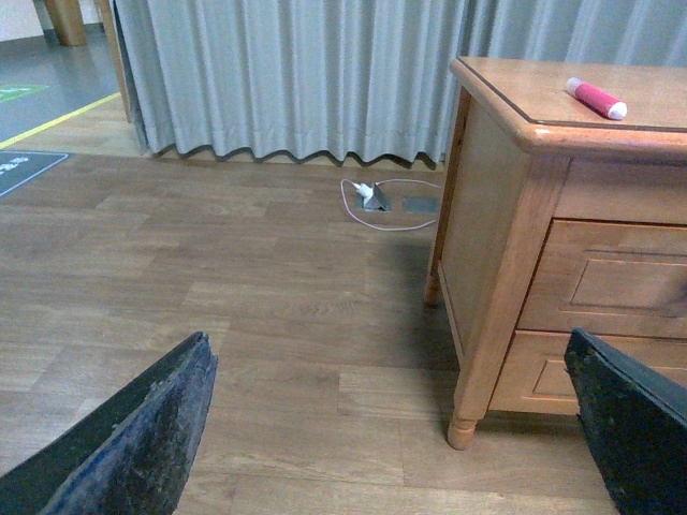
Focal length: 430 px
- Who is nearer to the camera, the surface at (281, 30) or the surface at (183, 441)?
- The surface at (183, 441).
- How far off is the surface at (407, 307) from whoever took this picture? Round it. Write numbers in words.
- Three feet.
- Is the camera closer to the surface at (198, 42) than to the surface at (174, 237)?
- No.
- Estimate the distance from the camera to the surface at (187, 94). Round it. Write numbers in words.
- Five feet.
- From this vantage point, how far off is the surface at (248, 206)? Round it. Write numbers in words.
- Four feet.
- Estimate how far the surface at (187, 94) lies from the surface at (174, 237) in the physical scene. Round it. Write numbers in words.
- Two feet.
